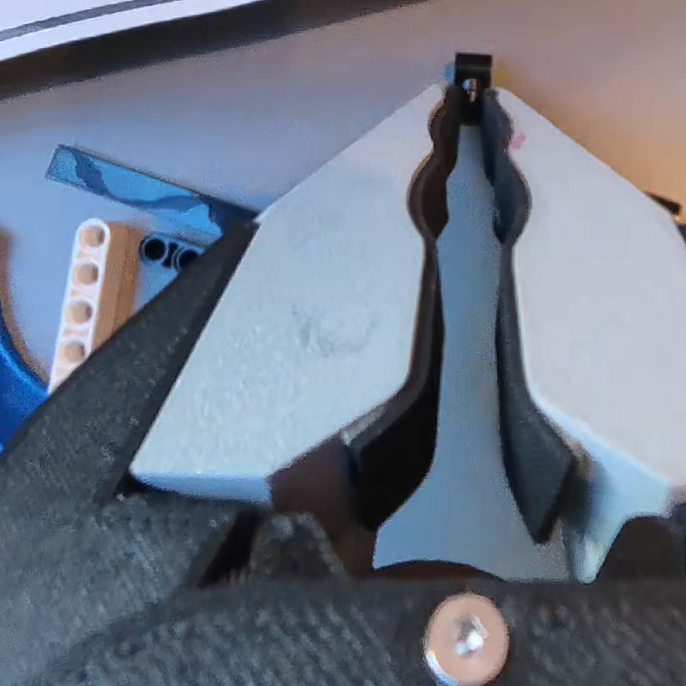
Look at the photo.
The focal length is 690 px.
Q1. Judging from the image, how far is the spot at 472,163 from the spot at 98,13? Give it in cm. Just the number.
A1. 8.3

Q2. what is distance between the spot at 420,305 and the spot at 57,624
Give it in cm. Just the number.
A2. 4.3

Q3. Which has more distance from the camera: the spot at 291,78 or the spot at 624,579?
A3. spot at 291,78

